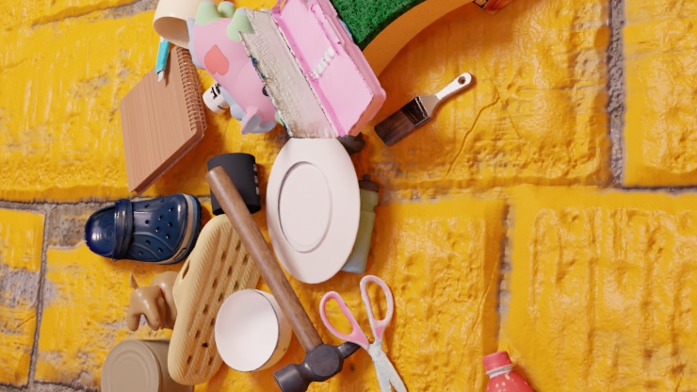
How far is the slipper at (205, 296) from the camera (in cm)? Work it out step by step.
Edges: (237, 233), (173, 379)
Physical span across the view ≈ 23.0 cm
Span in pixels = √((237 − 173)² + (379 − 233)²) = 159 px
Focal length ≈ 860 px
Depth = focal length × physical span ÷ span in pixels = 860 × 23.0 ÷ 159 = 124.4 cm
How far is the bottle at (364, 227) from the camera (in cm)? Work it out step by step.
Edges: (370, 177), (350, 273)
Physical span across the view ≈ 12.8 cm
Span in pixels = √((370 − 350)² + (273 − 177)²) = 98 px
Depth = focal length × physical span ÷ span in pixels = 860 × 12.8 ÷ 98 = 112.3 cm
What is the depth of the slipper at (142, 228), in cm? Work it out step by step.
Edges: (84, 228), (201, 228)
Physical span across the view ≈ 18.3 cm
Span in pixels = 201 − 84 = 117 px
Depth = focal length × physical span ÷ span in pixels = 860 × 18.3 ÷ 117 = 134.5 cm
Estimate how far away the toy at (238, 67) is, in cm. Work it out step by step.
Edges: (209, 0), (249, 133)
Physical span across the view ≈ 19.6 cm
Span in pixels = √((249 − 209)² + (133 − 0)²) = 139 px
Depth = focal length × physical span ÷ span in pixels = 860 × 19.6 ÷ 139 = 121.3 cm
